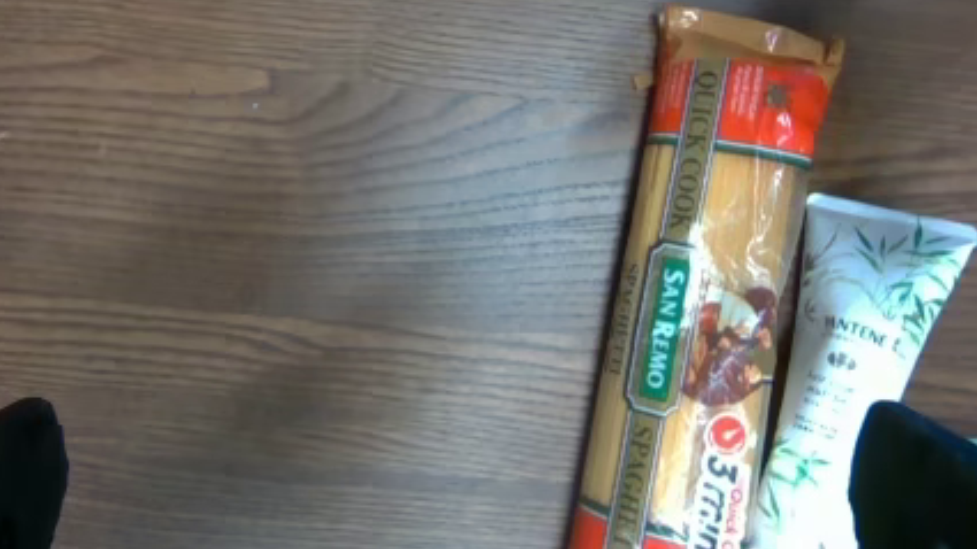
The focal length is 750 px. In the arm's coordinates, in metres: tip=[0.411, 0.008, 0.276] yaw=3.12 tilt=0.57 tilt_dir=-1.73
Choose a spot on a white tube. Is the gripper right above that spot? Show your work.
White tube: at (888, 256)
Where the gripper would land: (396, 304)
Offset right in the image ≈ 0.236 m
Offset up in the image ≈ 0.027 m
Image right, in the arm's axes = (cos(yaw), sin(yaw)) = (cos(3.12), sin(3.12)) = (-1.000, 0.022)
Image up, in the arm's axes = (-sin(yaw), cos(yaw)) = (-0.022, -1.000)
Move = offset right × image right + offset up × image up = 0.236 × (-1.000, 0.022) + 0.027 × (-0.022, -1.000) = (-0.237, -0.022) m
Goal = tip + move = (0.411, 0.008) + (-0.237, -0.022) = (0.174, -0.014) m
Distance to move = √((-0.237)² + (-0.022)²) = 0.238 m
Lined up (within 0.02 m)? 0.238 ≥ 0.02, so no
